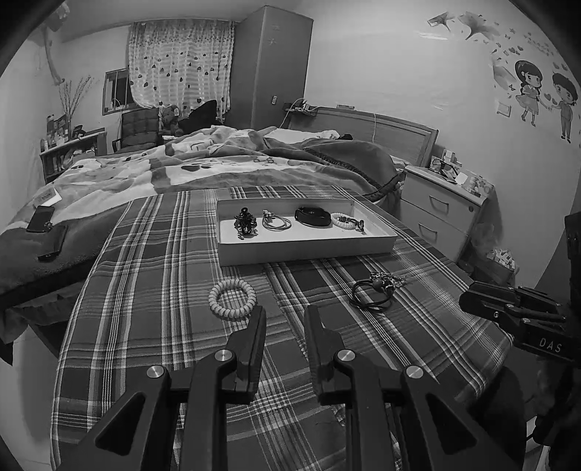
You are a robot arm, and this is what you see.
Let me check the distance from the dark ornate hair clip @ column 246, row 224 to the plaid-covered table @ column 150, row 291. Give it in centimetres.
About 18.7 centimetres
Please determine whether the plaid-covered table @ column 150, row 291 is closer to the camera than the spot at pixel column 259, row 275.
Yes
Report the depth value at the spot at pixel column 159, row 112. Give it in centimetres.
About 191.2 centimetres
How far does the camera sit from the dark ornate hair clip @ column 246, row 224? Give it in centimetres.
About 36.3 centimetres
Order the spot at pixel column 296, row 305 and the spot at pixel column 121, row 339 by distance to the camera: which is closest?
The spot at pixel column 121, row 339
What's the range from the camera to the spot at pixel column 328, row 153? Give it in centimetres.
About 113.1 centimetres
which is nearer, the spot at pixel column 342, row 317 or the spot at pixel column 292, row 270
The spot at pixel column 342, row 317
